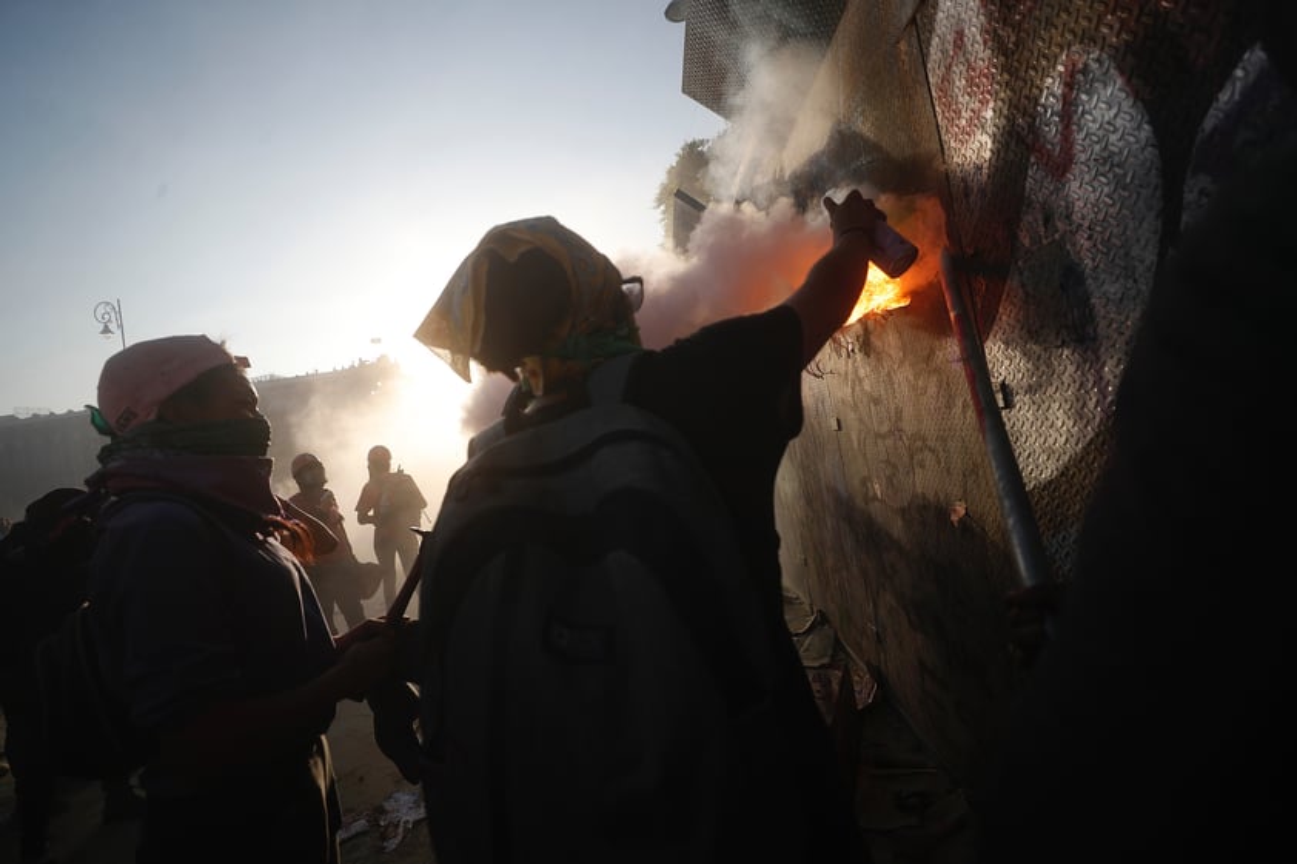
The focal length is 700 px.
(1) Quick one: depth of the metal pole?
A: 135.4 cm B: 286.1 cm
Solution: A
(2) Compute the depth of point <99, 699> in camera coordinates.
A: 235.5 cm B: 126.4 cm
Solution: B
(3) Point <660, 684> or the patterned head scarf at <586, 290>, farther from camera?
A: point <660, 684> B: the patterned head scarf at <586, 290>
Solution: B
